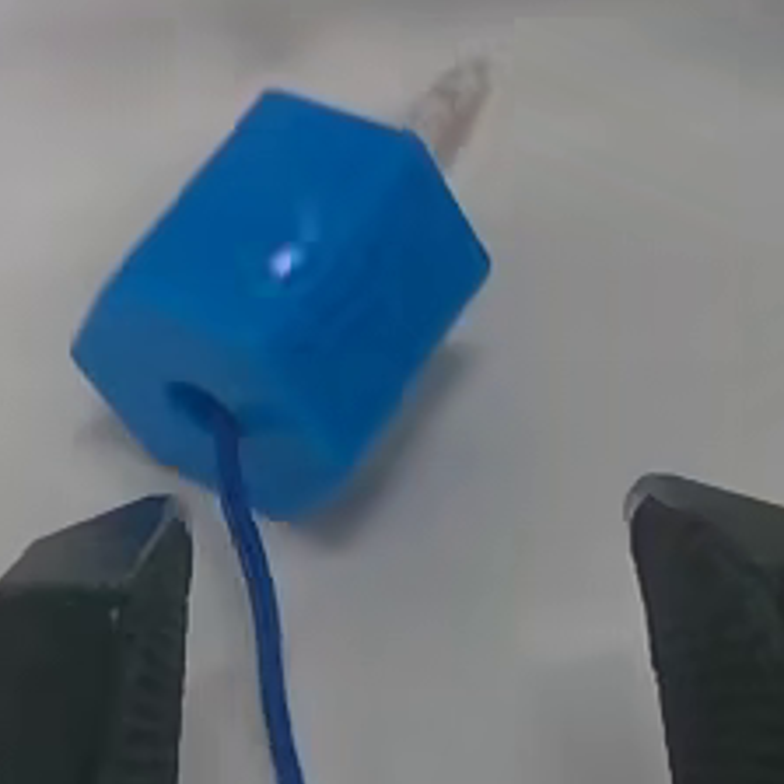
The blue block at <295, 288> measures 1.1in across.
